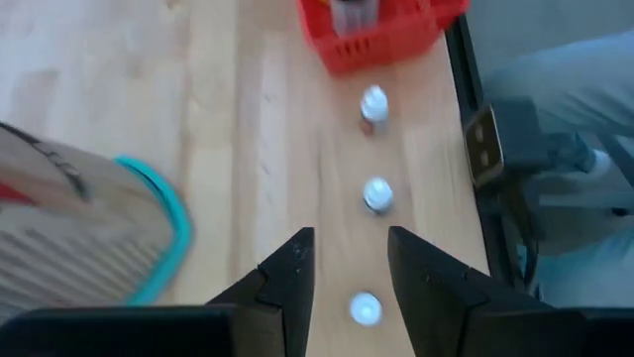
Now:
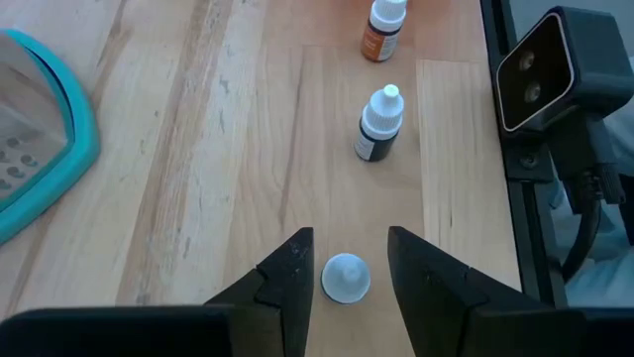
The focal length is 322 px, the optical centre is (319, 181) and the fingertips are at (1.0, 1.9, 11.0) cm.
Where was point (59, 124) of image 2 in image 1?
[164, 219]
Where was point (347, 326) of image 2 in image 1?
[360, 346]
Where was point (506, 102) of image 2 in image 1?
[471, 159]
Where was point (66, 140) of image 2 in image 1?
[172, 230]
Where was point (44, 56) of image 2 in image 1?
[143, 170]
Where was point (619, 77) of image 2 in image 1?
[533, 153]
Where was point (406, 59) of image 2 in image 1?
[395, 128]
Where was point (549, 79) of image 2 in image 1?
[493, 153]
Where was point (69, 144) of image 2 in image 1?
[175, 232]
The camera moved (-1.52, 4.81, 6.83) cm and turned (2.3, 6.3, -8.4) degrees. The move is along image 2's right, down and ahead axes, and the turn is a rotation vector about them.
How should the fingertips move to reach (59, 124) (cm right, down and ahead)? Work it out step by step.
Same point in image 1: (164, 219)
Lens distortion: small
Without the rotation = (164, 219) rotated by (-2.3, -6.3, 8.4) degrees = (112, 208)
Shift in y = 208 − 124 = 84 px
Pixels from centre = 208 − 181 = 27 px
Depth = (focal length × move down − pixels from centre × move ahead) / shift = (322 × 4.81 − 27 × 6.83) / 84 = (1548.82 − 184.41) / 84 = 1364.41 / 84 = 16.2 cm
Right of the camera ≈ -13.3 cm
Down from the camera ≈ -2.9 cm
From the fingertips = (right, down, depth) − fingertips = (-13.3, -2.9, 16.2) − (1.0, 1.9, 11.0) = (-14.3, -4.8, 5.2) cm
Between the fingers? no
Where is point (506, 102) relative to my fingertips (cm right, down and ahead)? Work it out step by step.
Same point in image 1: (471, 159)
Lens distortion: small
Without the rotation = (471, 159) rotated by (-2.3, -6.3, 8.4) degrees = (430, 192)
Shift in y = 192 − 102 = 90 px
Pixels from centre = 192 − 181 = 11 px
Depth = (focal length × move down − pixels from centre × move ahead) / shift = (322 × 4.81 − 11 × 6.83) / 90 = (1548.82 − 75.13) / 90 = 1473.69 / 90 = 16.4 cm
Right of the camera ≈ 9.7 cm
Down from the camera ≈ -4.1 cm
From the fingertips = (right, down, depth) − fingertips = (9.7, -4.1, 16.4) − (1.0, 1.9, 11.0) = (8.7, -6.0, 5.4) cm
Between the fingers? no
